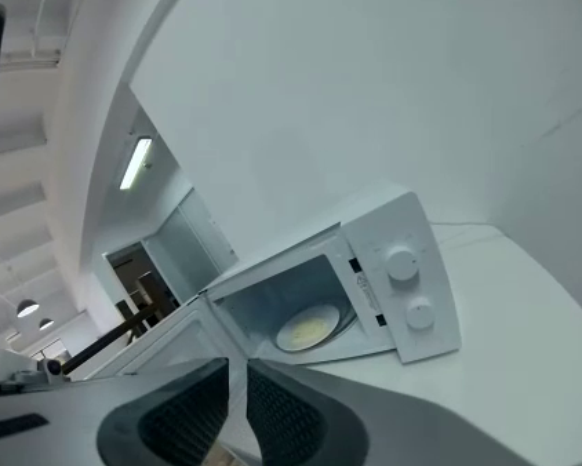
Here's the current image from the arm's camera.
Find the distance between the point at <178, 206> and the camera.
roughly 359.8 centimeters
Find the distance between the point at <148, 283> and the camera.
roughly 153.9 centimeters
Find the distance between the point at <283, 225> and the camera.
roughly 77.7 centimeters
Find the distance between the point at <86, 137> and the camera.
roughly 102.3 centimeters
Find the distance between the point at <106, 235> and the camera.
roughly 314.4 centimeters
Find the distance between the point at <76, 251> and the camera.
roughly 201.2 centimeters
